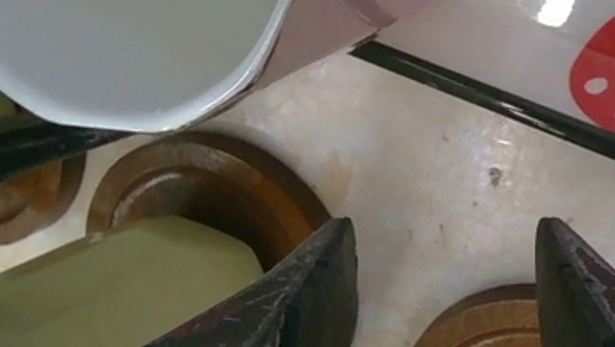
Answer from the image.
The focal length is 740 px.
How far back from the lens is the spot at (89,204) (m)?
roughly 0.295 meters
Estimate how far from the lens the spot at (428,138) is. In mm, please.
roughly 225 millimeters
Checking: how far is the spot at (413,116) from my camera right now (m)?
roughly 0.225 meters
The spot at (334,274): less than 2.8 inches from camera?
no
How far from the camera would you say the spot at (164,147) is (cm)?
roughly 26.9 centimeters
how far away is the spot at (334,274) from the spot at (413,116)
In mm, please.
roughly 118 millimeters
